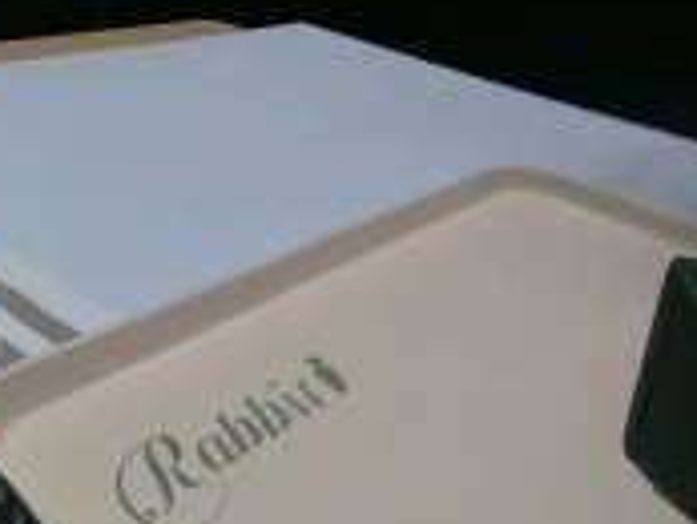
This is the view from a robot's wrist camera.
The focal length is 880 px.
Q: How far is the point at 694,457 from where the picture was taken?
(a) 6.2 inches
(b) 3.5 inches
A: b
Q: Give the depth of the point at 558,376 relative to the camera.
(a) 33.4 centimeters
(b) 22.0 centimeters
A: a
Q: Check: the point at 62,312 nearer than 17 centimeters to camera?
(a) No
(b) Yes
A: a
